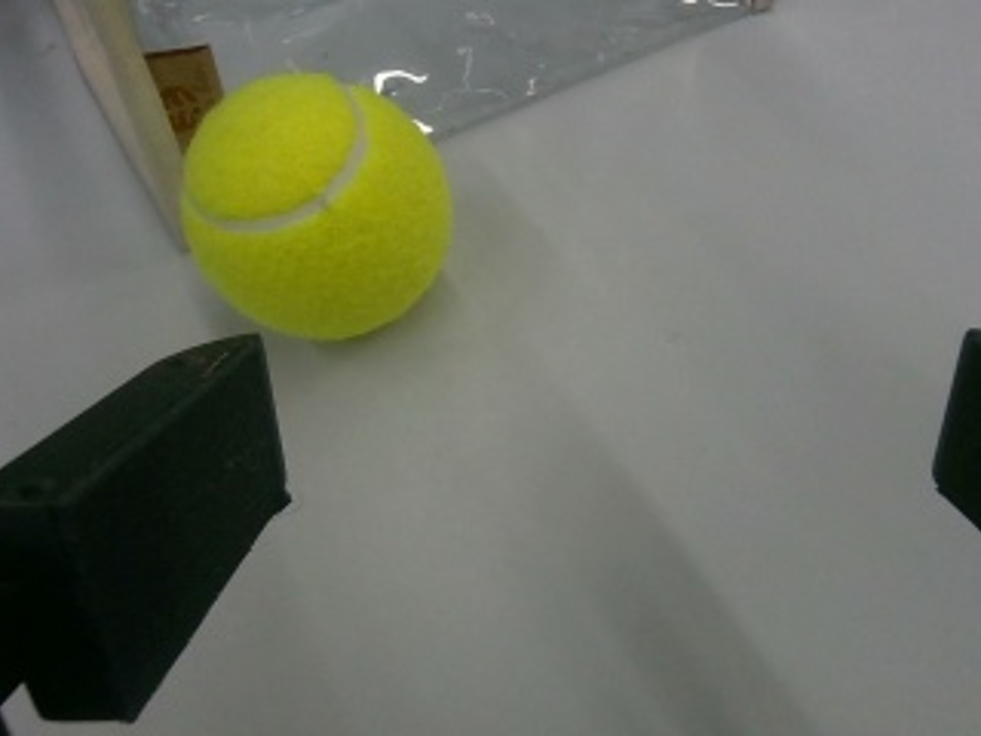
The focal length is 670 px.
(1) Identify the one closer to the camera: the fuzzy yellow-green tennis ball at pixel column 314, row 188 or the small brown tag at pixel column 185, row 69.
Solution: the fuzzy yellow-green tennis ball
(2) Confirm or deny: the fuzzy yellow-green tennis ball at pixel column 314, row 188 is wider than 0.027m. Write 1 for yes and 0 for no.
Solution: 1
